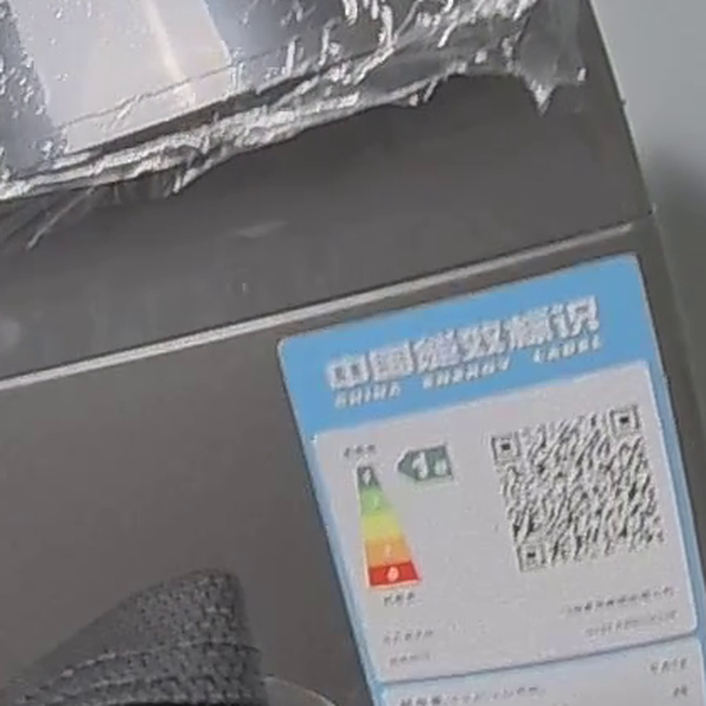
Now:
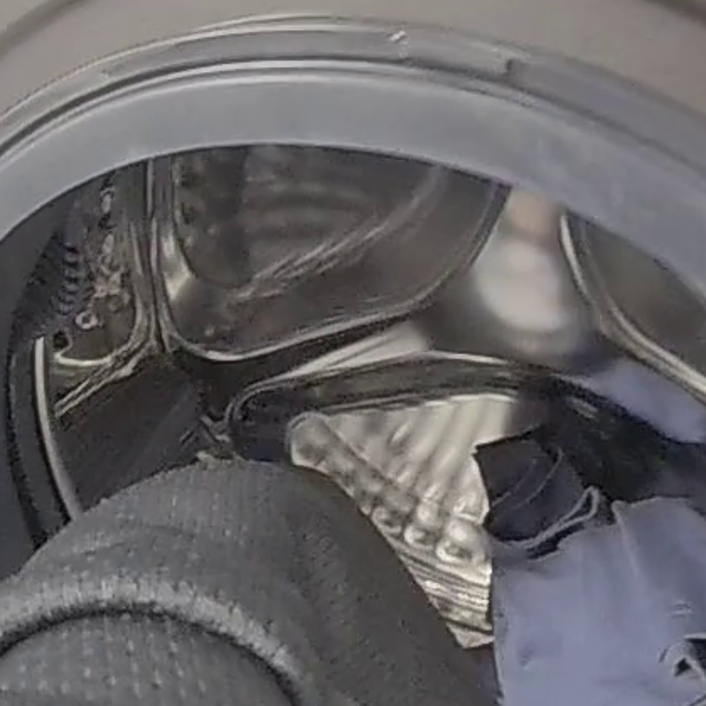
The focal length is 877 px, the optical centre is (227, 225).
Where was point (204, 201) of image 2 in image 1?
out of view
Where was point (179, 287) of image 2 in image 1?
out of view
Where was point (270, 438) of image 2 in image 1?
out of view
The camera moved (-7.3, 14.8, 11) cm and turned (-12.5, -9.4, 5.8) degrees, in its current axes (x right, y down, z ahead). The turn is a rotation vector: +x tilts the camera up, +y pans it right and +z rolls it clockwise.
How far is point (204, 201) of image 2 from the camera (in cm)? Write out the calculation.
In image 1: out of view, so can't triangulate
Depth by eye ≈ 55.1 cm
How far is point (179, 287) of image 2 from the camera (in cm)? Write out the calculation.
In image 1: out of view, so can't triangulate
Depth by eye ≈ 57.6 cm
